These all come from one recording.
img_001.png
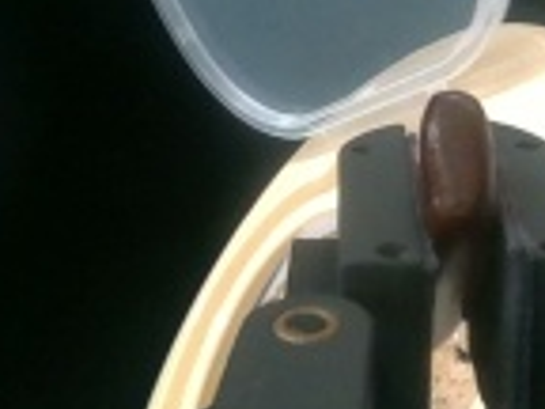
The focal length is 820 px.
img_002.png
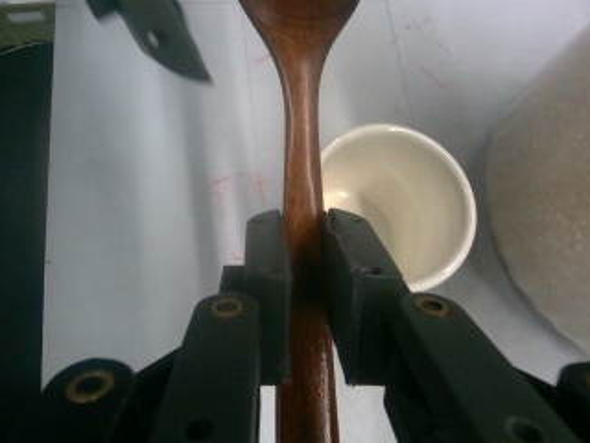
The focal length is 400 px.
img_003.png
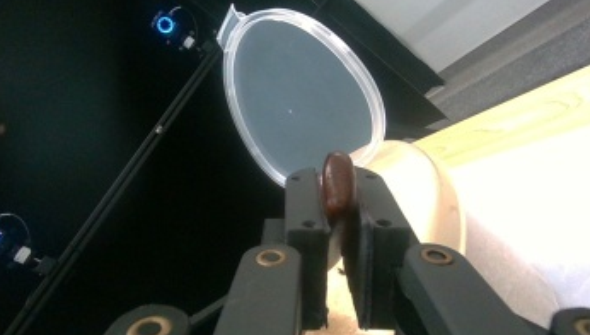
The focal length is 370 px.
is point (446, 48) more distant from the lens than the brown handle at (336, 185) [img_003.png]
yes
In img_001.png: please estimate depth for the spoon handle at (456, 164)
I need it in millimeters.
92
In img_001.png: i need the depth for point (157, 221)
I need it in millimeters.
1330
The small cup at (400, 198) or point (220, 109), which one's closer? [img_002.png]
small cup at (400, 198)
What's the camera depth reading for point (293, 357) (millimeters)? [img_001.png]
69
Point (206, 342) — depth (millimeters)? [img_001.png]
299
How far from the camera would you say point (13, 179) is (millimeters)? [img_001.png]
1235
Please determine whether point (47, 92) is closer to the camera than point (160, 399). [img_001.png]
no
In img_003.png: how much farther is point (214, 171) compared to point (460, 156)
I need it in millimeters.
883
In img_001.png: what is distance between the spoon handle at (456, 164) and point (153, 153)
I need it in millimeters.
1270
